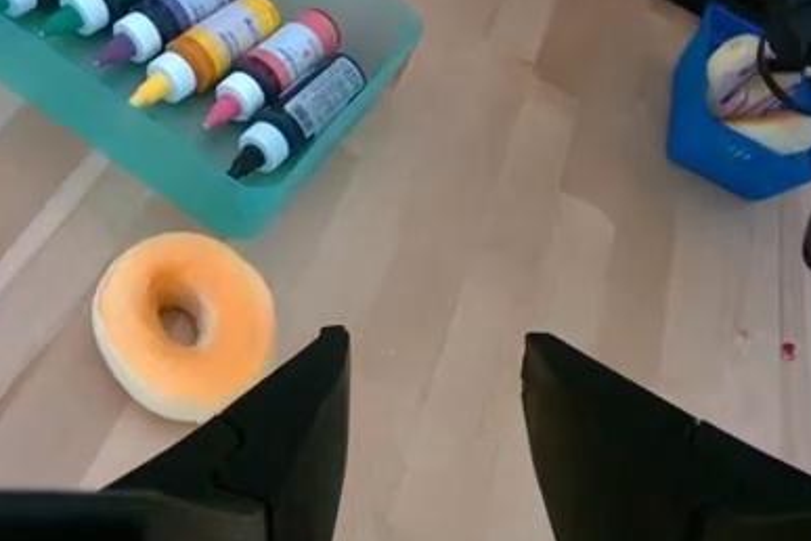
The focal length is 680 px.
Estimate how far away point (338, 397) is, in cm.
8.6
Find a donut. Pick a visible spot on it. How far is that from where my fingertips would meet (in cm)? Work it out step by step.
Where the fingertips would meet: at (434, 360), depth ≈ 11.0 cm
Donut: at (181, 273), depth ≈ 33.7 cm
Ahead = object depth - fingertip depth = 33.7 - 11.0 = 22.7 cm
Right of the fingertips ≈ -10.4 cm
Down from the fingertips ≈ -0.3 cm
Total distance = √(ahead² + right² + down²) = √(22.7² + (-10.4)² + (-0.3)²) = 25.0 cm
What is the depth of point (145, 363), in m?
0.31
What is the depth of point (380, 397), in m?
0.37
